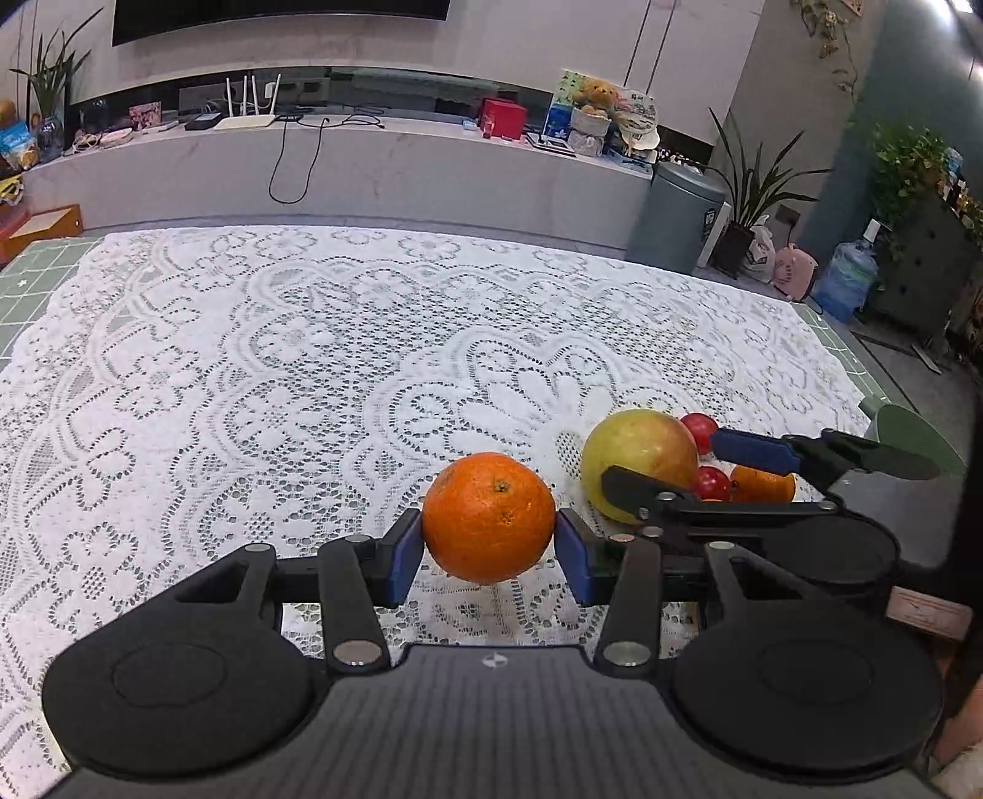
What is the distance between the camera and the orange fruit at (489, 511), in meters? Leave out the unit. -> 0.14
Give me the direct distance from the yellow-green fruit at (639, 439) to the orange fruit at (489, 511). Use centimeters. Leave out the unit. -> 11
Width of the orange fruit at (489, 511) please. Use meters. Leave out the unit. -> 0.04
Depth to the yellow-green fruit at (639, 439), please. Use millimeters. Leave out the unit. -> 218
